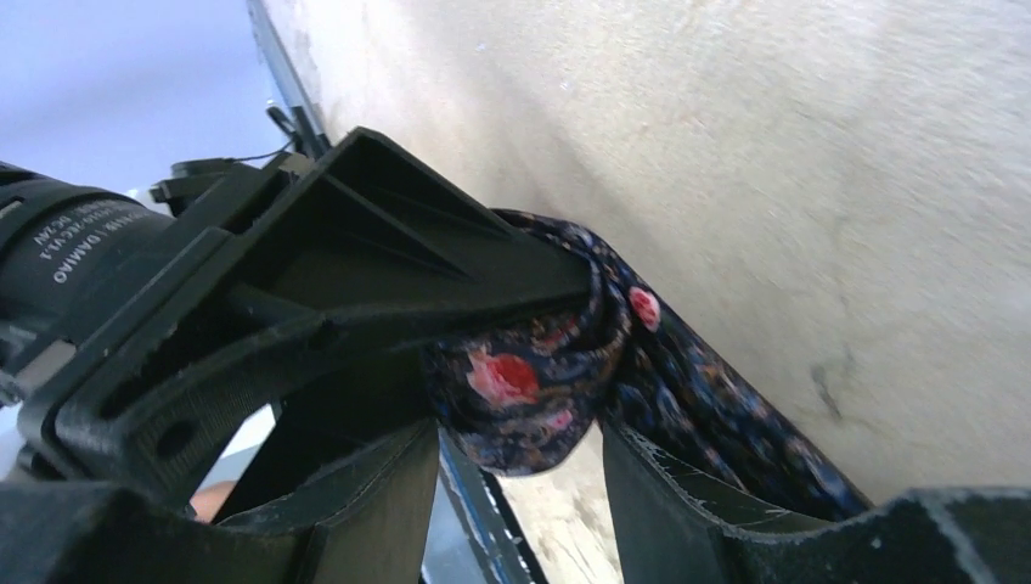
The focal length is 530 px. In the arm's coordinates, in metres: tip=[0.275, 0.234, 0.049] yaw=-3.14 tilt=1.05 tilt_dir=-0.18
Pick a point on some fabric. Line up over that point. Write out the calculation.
Fabric: at (535, 377)
Going straight down, the gripper lands at: (587, 397)
Offset right in the picture ≈ -0.001 m
Offset up in the picture ≈ 0.016 m
Picture right, in the arm's axes = (cos(yaw), sin(yaw)) = (cos(-3.14), sin(-3.14)) = (-1.000, -0.002)
Picture up, in the arm's axes = (-sin(yaw), cos(yaw)) = (0.002, -1.000)
Move = offset right · picture right + offset up · picture up = -0.001 · (-1.000, -0.002) + 0.016 · (0.002, -1.000) = (0.001, -0.016) m
Goal = tip + move = (0.275, 0.234) + (0.001, -0.016) = (0.276, 0.218) m
Length of the move = √(0.001² + (-0.016)²) = 0.016 m
Lined up already (within 0.02 m)? 0.016 < 0.02, so yes
